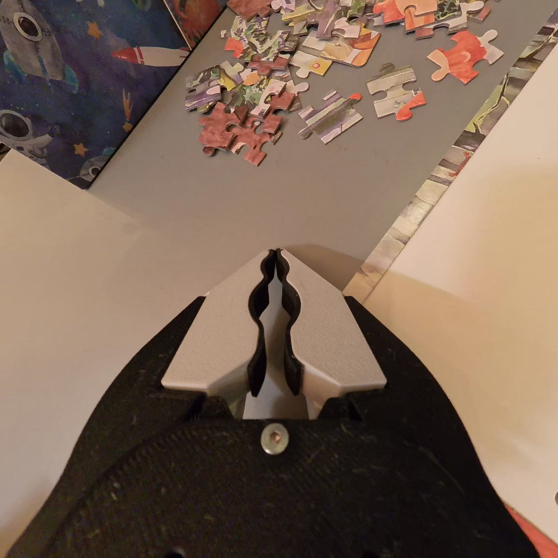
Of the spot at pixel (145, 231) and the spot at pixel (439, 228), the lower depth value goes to the spot at pixel (439, 228).
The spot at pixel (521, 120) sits 14.2 cm from the camera.
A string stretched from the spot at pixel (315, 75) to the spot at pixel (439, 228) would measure 14.6 cm.
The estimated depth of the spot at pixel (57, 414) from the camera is 15.4 cm.
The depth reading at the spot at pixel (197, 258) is 16.1 cm.
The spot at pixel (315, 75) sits 17.6 cm from the camera.
